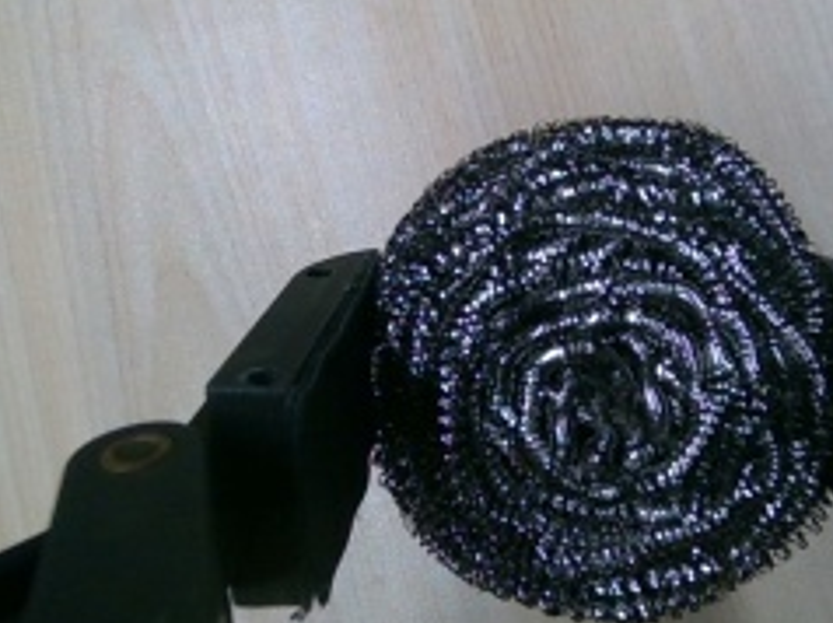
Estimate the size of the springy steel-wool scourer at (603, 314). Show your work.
Actual size: about 4.7 cm
Endpoints: (603, 120), (603, 621)
Size in the image = 621 - 120 = 501 px
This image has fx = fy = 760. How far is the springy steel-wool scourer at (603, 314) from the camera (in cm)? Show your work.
Depth = focal length * actual size / size in the image = 760 * 4.7 / 501 = 7.1 cm
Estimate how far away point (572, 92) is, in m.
0.15
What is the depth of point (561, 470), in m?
0.07
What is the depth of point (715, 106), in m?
0.15
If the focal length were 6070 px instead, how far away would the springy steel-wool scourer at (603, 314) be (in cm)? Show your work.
Depth = focal length * actual size / size in the image = 6070 * 4.7 / 501 = 56.9 cm
